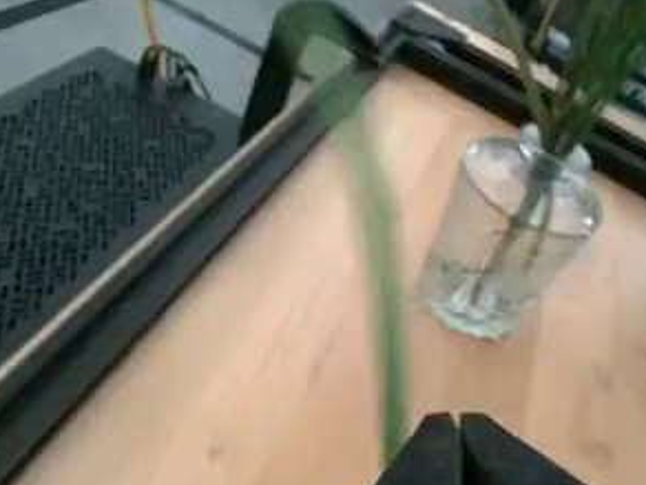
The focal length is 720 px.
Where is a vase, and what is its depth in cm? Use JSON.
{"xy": [523, 213], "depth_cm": 31.5}
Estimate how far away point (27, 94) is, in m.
0.789
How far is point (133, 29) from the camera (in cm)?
214.2
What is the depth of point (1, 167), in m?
0.693
